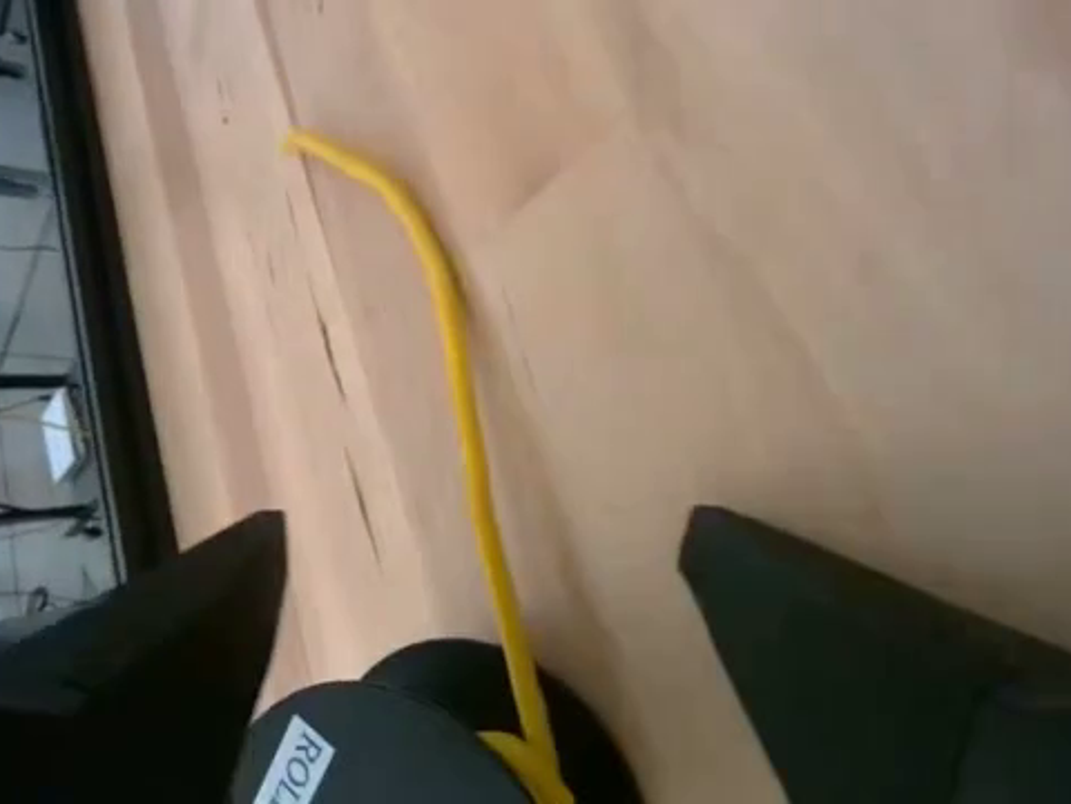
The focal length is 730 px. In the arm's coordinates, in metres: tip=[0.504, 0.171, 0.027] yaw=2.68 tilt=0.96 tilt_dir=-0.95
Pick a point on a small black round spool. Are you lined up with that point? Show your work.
Small black round spool: at (384, 726)
Going straight down, the gripper lands at: (605, 523)
Offset right in the image ≈ -0.011 m
Offset up in the image ≈ -0.028 m
Image right, in the arm's axes = (cos(yaw), sin(yaw)) = (cos(2.68), sin(2.68)) = (-0.895, 0.445)
Image up, in the arm's axes = (-sin(yaw), cos(yaw)) = (-0.445, -0.895)
Move = offset right * image right + offset up * image up = -0.011 * (-0.895, 0.445) + (-0.028) * (-0.445, -0.895) = (0.022, 0.020) m
Goal = tip + move = (0.504, 0.171) + (0.022, 0.020) = (0.526, 0.191) m
Length of the move = sqrt(0.022^2 + 0.020^2) = 0.030 m
Lined up (within 0.02 m)? 0.030 >= 0.02, so no
